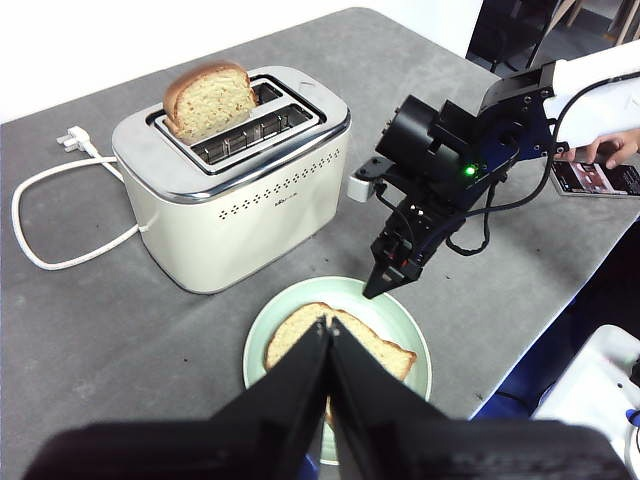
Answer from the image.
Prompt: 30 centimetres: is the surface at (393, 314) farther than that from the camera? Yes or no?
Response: yes

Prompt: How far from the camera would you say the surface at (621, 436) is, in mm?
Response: It's 491 millimetres away.

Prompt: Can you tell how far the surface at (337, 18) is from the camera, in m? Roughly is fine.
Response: It's about 1.08 metres away.

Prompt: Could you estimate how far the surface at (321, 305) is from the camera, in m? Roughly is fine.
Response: 0.55 metres from the camera.

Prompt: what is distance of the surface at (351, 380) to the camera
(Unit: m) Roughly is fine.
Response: Somewhere near 0.09 metres.

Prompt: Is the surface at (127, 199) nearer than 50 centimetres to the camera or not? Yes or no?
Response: no

